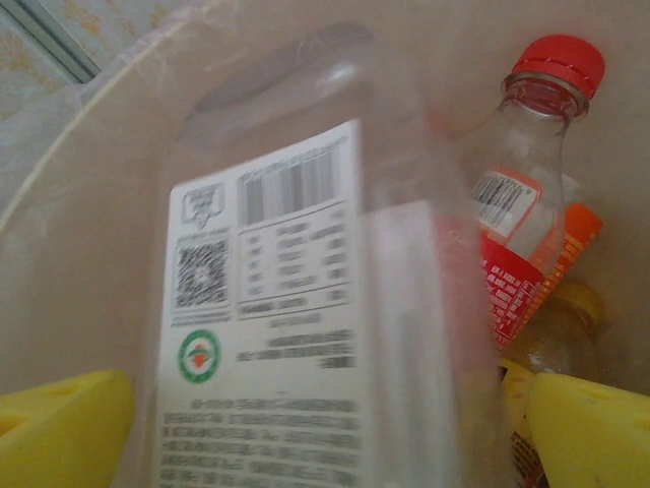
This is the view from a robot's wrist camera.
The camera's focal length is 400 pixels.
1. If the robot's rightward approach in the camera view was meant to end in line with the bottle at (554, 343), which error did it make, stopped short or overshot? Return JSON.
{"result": "stopped short"}
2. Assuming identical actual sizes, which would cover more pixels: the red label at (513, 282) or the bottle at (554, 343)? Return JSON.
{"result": "the red label"}
